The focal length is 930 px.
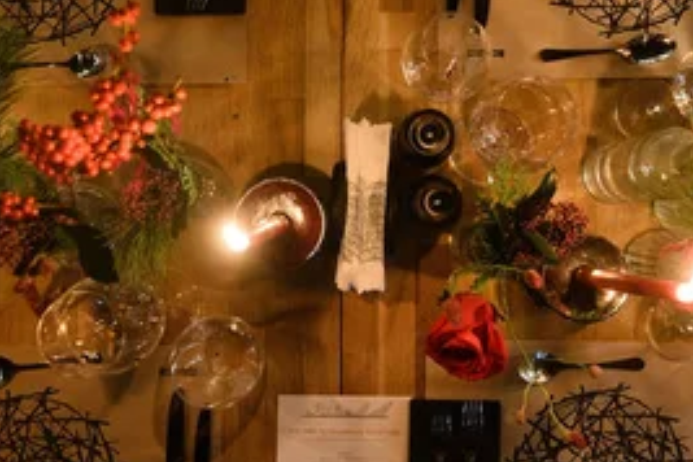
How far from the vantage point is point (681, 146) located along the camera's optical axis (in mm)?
1389

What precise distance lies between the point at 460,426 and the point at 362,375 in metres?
0.17

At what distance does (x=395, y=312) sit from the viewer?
1.47 meters

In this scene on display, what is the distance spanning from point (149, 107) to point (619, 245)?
0.79m

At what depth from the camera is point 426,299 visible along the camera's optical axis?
1469 millimetres

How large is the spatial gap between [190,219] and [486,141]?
475mm

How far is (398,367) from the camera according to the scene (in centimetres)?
147

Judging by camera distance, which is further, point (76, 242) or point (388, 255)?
point (388, 255)

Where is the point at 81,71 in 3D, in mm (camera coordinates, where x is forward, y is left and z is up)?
(1431, 410, 248)

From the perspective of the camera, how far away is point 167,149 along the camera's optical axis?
1.25 metres

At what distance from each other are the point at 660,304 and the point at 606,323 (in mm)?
91

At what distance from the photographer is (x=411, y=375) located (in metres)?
1.47

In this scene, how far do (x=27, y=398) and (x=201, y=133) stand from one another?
0.50 metres

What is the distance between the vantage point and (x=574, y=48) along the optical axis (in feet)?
4.84

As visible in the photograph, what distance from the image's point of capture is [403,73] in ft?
4.76

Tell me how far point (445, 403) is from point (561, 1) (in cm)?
67

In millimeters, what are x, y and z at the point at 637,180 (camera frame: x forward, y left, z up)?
(1436, -454, 79)

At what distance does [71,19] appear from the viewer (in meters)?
1.47

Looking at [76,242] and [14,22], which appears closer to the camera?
[76,242]

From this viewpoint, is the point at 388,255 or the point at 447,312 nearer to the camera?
the point at 447,312

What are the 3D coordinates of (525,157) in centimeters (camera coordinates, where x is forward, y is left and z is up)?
(139, -27, 11)
